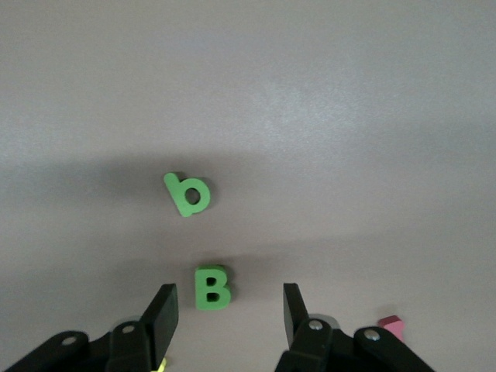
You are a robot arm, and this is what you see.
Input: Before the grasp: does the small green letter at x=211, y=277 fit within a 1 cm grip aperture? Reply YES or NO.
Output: NO
